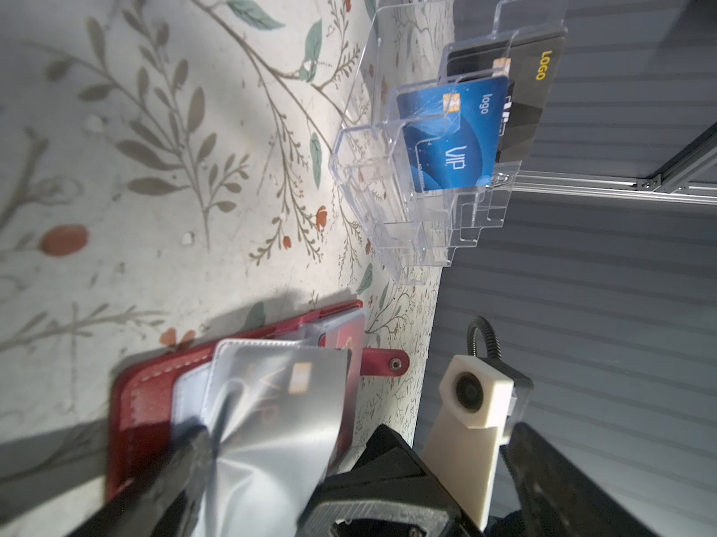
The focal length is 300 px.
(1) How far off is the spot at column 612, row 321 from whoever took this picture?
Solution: 0.681 m.
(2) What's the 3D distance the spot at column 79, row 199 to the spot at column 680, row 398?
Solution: 0.952 m.
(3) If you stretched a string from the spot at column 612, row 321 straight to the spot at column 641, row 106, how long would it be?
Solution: 0.417 m.
